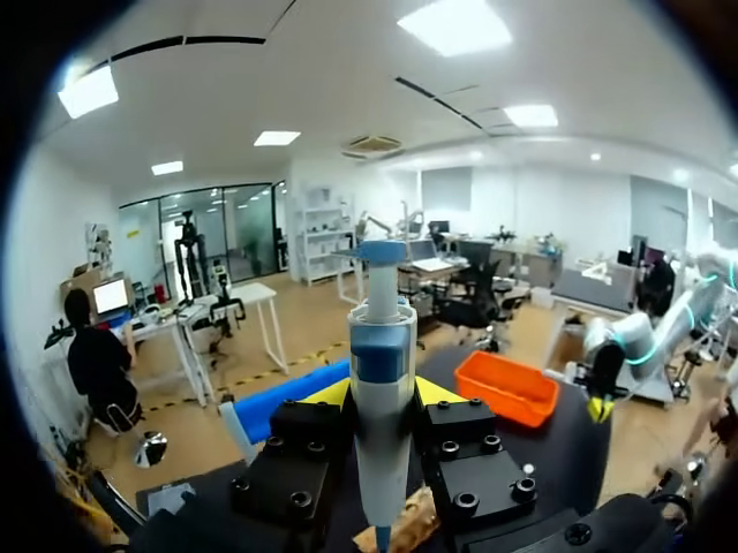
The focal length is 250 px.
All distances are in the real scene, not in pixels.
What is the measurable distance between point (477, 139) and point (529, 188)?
1726mm

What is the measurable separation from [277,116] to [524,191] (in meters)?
4.600

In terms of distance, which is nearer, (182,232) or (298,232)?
(182,232)

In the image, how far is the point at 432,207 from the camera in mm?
5922

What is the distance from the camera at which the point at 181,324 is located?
1209mm

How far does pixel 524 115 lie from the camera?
2.004 m

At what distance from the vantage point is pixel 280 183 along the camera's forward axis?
5094 mm

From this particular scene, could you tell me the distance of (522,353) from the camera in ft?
6.868

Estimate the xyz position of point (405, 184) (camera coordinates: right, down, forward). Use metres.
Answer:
(0.627, -2.710, 5.980)

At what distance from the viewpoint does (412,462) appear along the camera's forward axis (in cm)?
43.6

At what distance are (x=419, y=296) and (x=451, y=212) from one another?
3.589 metres

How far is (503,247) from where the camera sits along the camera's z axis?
12.554 ft

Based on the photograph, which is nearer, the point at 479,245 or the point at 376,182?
the point at 479,245

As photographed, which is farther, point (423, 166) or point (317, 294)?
point (423, 166)

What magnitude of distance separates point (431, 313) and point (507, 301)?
109.4cm

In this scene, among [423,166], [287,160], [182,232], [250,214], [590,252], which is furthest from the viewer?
[423,166]

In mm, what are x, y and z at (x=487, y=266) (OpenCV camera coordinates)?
(884, -183, 1911)

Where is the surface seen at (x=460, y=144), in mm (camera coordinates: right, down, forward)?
(1318, -2397, 3414)

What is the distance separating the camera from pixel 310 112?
229.0 centimetres

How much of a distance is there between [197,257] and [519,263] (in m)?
4.726

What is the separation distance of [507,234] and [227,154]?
524.9 cm

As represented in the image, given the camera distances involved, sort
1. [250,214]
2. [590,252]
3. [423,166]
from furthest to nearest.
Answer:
[423,166]
[250,214]
[590,252]

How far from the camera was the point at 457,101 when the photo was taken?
2051mm
